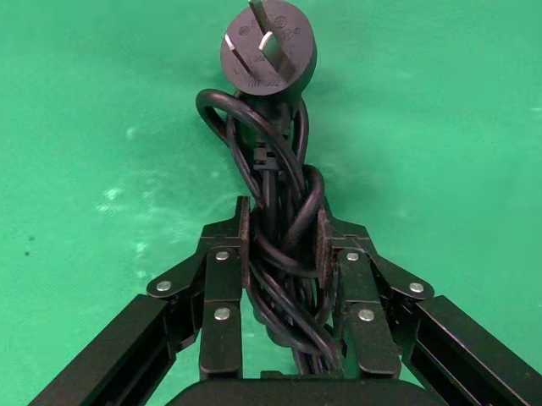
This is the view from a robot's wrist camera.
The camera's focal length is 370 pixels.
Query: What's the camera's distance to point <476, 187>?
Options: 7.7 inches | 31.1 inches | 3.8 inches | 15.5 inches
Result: 7.7 inches
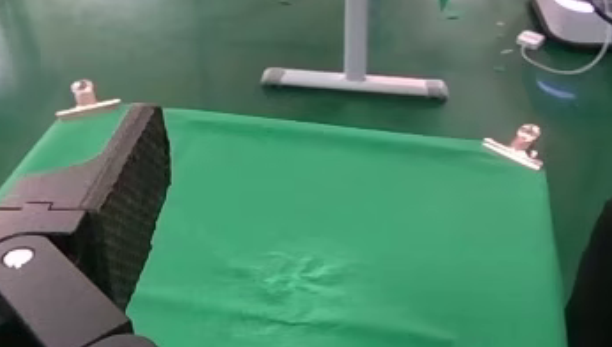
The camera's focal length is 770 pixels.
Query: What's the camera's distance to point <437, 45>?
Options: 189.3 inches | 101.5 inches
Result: 101.5 inches
